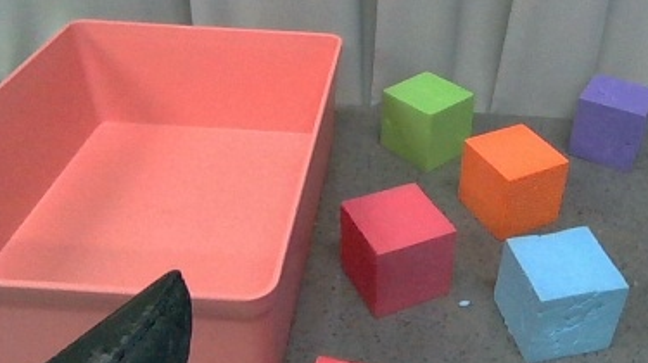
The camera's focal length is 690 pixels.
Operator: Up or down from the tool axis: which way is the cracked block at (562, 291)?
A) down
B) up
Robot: A
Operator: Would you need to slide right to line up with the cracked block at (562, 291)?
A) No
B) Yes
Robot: B
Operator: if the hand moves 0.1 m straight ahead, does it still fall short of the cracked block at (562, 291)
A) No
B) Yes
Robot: B
